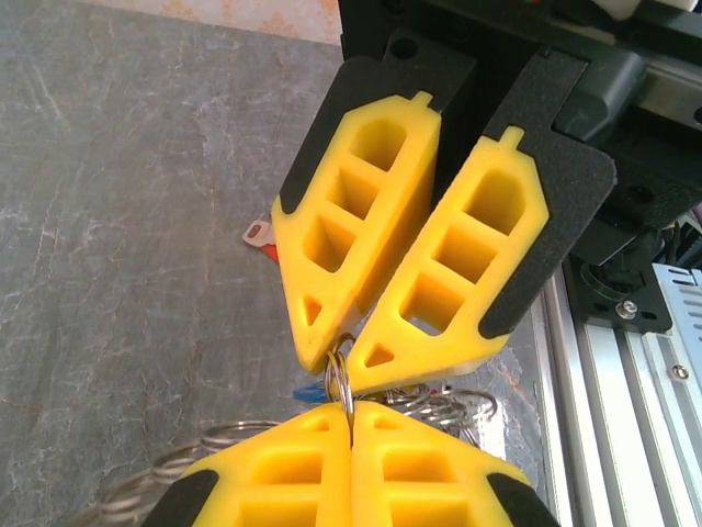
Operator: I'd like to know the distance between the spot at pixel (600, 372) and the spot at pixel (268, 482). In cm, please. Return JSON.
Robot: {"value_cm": 28.7}
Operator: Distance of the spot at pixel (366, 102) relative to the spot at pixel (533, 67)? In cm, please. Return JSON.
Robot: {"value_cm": 3.5}
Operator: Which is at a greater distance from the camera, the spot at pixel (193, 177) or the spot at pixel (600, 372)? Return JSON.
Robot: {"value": "spot at pixel (193, 177)"}
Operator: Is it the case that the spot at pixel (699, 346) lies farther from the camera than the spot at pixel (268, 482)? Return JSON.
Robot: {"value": true}
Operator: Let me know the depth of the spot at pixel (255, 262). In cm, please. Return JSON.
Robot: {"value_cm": 31.9}
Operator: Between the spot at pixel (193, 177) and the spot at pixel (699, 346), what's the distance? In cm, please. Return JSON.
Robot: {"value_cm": 41.1}
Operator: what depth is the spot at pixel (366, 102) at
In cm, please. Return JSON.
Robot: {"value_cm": 9.6}
